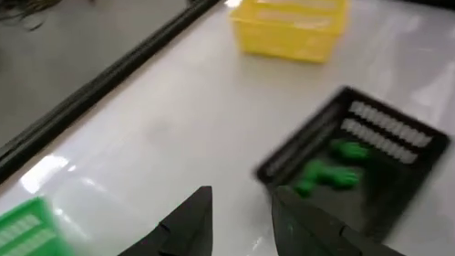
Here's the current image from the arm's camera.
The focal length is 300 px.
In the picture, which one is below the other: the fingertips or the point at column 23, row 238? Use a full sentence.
The point at column 23, row 238 appears below the fingertips in the picture.
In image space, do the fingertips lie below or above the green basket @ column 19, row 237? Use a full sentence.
The fingertips appear above the green basket @ column 19, row 237 in the image.
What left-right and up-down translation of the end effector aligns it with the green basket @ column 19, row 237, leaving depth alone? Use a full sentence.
The gripper is lined up with the green basket @ column 19, row 237 once it moves 18.2 centimetres to the left and 10.5 centimetres down.
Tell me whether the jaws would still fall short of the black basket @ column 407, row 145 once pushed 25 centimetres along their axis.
no
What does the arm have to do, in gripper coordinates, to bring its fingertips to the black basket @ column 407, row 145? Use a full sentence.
In the tool frame, the offset from the fingertips to the black basket @ column 407, row 145 is 17.9 centimetres to the right, 4.2 centimetres down and 17.8 centimetres forward.
